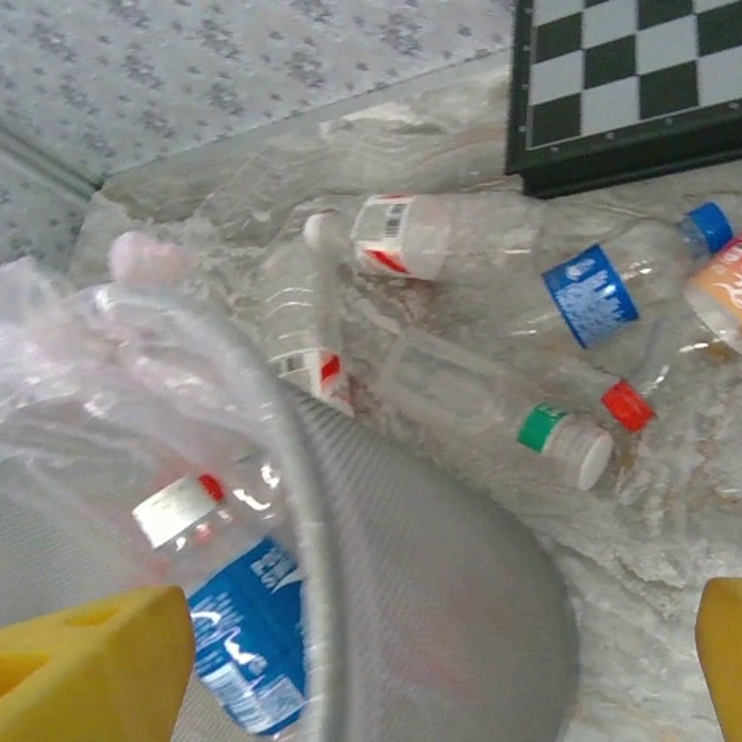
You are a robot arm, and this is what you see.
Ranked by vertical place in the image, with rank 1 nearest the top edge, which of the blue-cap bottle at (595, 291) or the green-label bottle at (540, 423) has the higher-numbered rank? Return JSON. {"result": "the green-label bottle"}
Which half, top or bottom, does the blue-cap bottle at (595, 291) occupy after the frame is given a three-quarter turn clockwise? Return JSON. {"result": "top"}
